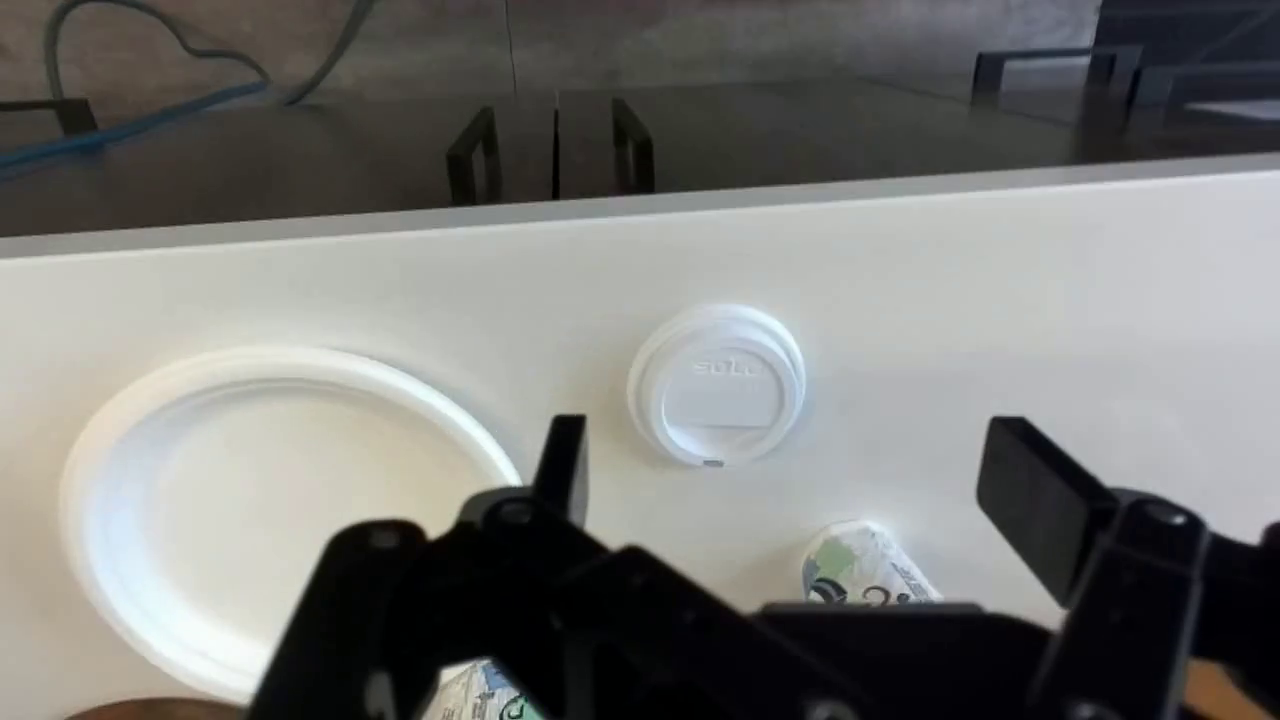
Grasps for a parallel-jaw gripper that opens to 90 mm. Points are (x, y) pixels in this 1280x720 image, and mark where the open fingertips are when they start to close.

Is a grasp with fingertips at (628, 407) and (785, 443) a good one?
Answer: Yes

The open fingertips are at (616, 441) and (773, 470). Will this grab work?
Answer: No

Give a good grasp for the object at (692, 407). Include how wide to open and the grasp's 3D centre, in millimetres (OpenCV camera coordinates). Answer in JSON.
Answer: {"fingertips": [[640, 428], [799, 359]], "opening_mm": 90, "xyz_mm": [38, 17, 381]}

